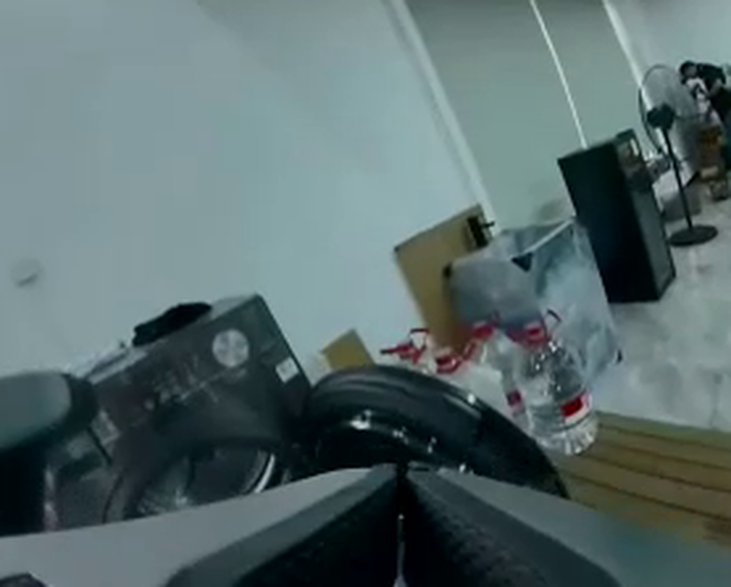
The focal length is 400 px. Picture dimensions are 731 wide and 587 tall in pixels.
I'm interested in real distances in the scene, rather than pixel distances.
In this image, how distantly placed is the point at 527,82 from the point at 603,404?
2.372 metres

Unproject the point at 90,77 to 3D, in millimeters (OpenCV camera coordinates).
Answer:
(-1024, -768, 1197)

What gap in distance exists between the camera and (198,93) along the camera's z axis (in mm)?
1394

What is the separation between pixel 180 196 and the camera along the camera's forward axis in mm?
1373

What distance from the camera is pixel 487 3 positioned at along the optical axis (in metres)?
2.458

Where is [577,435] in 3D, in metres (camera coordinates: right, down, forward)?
(0.745, 0.518, 1.264)

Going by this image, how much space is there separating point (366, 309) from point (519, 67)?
7.494 ft

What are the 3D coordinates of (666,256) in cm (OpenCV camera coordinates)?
(197.6, -22.5, 218.2)

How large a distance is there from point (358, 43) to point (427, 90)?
0.439 metres

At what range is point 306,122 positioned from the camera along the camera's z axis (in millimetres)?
1611

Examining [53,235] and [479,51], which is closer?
[53,235]

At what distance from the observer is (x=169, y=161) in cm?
135.1

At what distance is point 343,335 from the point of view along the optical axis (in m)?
1.669

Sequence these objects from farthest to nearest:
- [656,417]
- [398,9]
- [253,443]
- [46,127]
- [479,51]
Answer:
[479,51]
[398,9]
[656,417]
[46,127]
[253,443]

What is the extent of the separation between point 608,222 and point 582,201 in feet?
0.701

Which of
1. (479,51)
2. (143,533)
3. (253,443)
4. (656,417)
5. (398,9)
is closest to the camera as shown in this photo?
(143,533)

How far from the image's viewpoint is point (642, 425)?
1.218 meters

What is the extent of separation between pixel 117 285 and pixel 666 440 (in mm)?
1952

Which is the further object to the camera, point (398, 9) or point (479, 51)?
point (479, 51)

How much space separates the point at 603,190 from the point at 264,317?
86.79 inches

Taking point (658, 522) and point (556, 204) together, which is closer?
point (658, 522)

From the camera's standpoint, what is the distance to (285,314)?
1.566 m

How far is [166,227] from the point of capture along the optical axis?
4.440 ft
